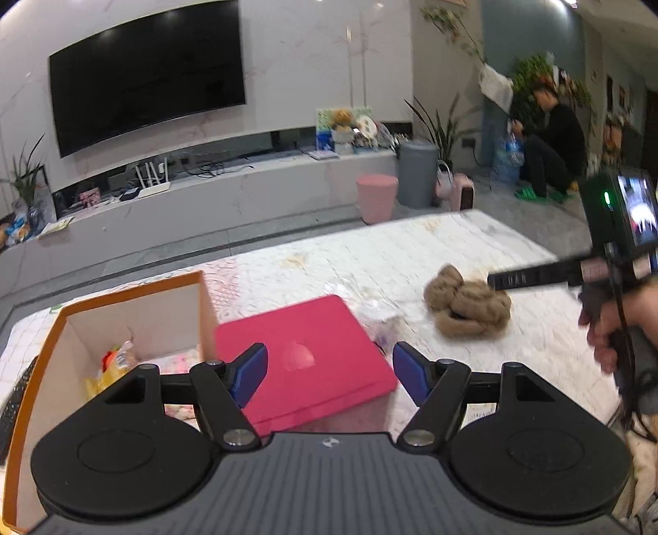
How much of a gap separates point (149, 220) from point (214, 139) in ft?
1.991

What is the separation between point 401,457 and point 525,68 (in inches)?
119.61

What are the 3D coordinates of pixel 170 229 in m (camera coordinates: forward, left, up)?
(1.534, 0.888, 0.244)

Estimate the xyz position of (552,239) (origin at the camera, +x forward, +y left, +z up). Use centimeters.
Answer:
(140.3, -125.5, 19.3)

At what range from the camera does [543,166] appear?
5.704 feet

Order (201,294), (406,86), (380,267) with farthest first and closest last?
1. (406,86)
2. (380,267)
3. (201,294)

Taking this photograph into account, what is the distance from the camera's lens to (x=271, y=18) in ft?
4.292

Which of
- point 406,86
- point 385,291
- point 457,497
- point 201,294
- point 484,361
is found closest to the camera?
point 457,497

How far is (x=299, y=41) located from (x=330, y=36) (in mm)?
203

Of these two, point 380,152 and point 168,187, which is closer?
point 168,187

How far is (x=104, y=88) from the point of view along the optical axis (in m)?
1.099

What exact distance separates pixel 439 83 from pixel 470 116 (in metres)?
0.413

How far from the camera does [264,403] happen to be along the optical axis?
0.598 ft

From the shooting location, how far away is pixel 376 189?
147.8cm

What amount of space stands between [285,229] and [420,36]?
167.6cm

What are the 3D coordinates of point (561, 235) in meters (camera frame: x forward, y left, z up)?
(1.436, -1.369, 0.226)

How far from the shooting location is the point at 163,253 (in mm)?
1481

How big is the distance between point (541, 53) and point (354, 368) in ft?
11.328

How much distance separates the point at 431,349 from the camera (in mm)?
362

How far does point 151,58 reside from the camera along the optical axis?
112.7cm

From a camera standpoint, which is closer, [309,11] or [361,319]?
[361,319]

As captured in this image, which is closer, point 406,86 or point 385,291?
point 385,291

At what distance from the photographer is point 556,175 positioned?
5.729 ft
